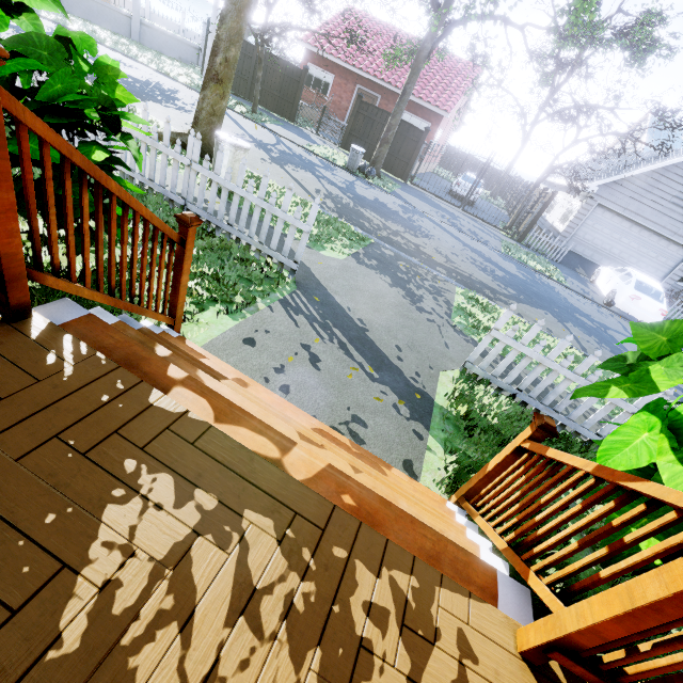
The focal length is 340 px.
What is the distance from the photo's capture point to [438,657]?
131cm

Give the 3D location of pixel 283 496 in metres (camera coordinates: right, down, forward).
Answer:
(-0.27, 0.71, 1.56)

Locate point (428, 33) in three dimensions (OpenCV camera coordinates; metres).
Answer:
(3.40, -12.02, 13.34)

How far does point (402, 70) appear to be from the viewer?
2114cm

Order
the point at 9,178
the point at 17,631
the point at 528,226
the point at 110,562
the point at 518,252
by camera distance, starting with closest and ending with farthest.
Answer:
the point at 17,631, the point at 110,562, the point at 9,178, the point at 518,252, the point at 528,226

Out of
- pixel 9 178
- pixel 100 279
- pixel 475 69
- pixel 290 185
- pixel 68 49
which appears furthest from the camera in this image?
pixel 475 69

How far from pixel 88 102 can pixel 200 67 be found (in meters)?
26.1

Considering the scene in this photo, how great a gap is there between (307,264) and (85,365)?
432 cm

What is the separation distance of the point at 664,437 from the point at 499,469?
1.07 m

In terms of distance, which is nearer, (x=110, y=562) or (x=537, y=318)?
(x=110, y=562)

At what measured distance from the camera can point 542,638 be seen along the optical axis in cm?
136

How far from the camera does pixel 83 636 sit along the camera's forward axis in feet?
3.29

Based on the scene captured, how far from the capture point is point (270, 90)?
18.4 meters

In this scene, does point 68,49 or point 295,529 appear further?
point 68,49

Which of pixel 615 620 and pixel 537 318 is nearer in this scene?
pixel 615 620

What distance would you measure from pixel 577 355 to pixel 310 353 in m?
6.82

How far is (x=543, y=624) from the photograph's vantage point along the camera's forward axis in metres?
1.39

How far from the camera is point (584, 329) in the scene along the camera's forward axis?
9859mm

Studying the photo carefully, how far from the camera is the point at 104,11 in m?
19.1

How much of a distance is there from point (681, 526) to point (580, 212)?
20284mm

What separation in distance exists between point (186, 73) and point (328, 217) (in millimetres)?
17030

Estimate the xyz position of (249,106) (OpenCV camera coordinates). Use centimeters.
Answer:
(-481, -1226, 1780)

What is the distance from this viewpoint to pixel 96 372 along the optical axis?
1.67 meters
